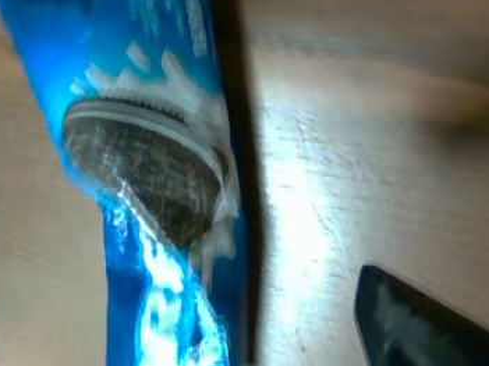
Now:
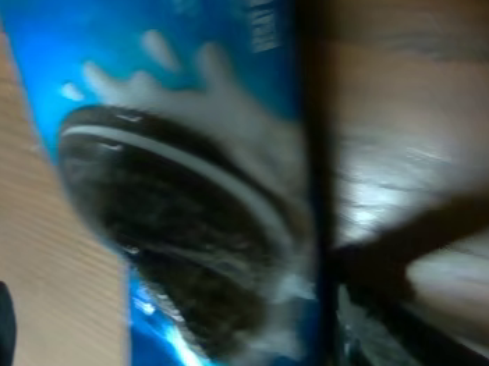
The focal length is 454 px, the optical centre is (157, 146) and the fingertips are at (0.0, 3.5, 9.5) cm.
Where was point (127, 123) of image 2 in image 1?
[116, 106]
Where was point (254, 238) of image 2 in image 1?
[200, 177]
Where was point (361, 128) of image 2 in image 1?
[264, 102]
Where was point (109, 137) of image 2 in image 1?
[104, 117]
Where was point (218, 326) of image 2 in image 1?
[179, 239]
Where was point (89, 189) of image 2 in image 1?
[88, 155]
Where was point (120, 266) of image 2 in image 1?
[99, 215]
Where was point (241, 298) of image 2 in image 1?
[194, 219]
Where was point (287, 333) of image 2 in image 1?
[225, 240]
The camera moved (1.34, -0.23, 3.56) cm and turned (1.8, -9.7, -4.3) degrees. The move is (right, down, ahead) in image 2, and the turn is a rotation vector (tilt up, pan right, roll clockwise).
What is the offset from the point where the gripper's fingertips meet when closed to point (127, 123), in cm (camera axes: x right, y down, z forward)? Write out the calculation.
Match in image 1: (116, 106)
Lens distortion: small
Corrected for the turn = (116, 106) rotated by (-1.8, 9.7, 4.3) degrees = (196, 120)
Disparity in x = 196 - 127 = 69 px
Pixels from centre = 196 - 157 = 39 px
Depth = (focal length * move right - pixels from centre * move ahead) / disparity = (454 * 1.34 - 39 * 3.56) / 69 = (608.36 - 138.84) / 69 = 469.52 / 69 = 6.8 cm
Right of the camera = (x - centre x) * depth / focal length = (127 - 157) * 6.8 / 454 = -0.4 cm
Down from the camera = (y - centre y) * depth / focal length = (123 - 146) * 6.8 / 454 = -0.3 cm
Offset = (right, down, depth) - fingertips = (-0.4, -0.3, 6.8) - (0.0, 3.5, 9.5) = (-0.4, -3.8, -2.7) cm
Between the fingers? no
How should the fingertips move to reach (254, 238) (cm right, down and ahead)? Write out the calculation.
Match in image 1: (200, 177)
Lens distortion: small
Corrected for the turn = (200, 177) rotated by (-1.8, 9.7, 4.3) degrees = (277, 199)
Disparity in y = 199 - 238 = -39 px
Pixels from centre = 199 - 146 = 53 px
Depth = (focal length * move down - pixels from centre * move ahead) / disparity = (454 * (-0.23) - 53 * 3.56) / (-39) = (-104.42 - 188.68) / (-39) = -293.1 / (-39) = 7.5 cm
Right of the camera = (x - centre x) * depth / focal length = (254 - 157) * 7.5 / 454 = 1.6 cm
Down from the camera = (y - centre y) * depth / focal length = (238 - 146) * 7.5 / 454 = 1.5 cm
Offset = (right, down, depth) - fingertips = (1.6, 1.5, 7.5) - (0.0, 3.5, 9.5) = (1.6, -2.0, -2.0) cm
Between the fingers? no
